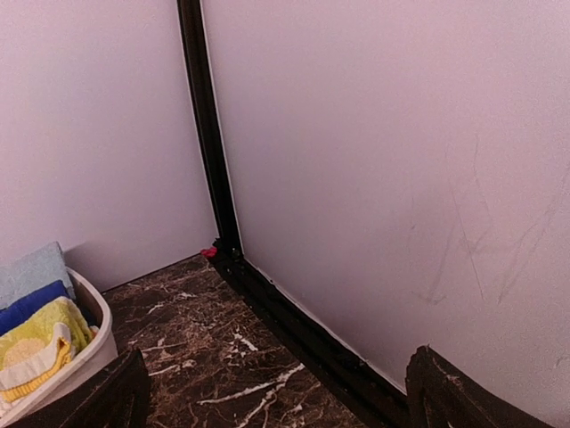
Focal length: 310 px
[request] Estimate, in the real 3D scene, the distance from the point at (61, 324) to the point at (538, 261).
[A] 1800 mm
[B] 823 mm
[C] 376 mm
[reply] C
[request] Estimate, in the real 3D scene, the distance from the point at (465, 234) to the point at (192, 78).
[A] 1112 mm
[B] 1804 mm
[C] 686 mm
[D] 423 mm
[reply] D
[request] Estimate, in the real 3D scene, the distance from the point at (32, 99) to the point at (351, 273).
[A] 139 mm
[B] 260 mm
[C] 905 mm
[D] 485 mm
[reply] D
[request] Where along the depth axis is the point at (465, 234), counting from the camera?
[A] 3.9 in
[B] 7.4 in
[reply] B
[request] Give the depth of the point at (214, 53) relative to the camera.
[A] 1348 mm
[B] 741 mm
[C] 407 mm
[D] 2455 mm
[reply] C
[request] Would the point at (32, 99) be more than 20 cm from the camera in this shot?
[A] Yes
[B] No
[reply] A
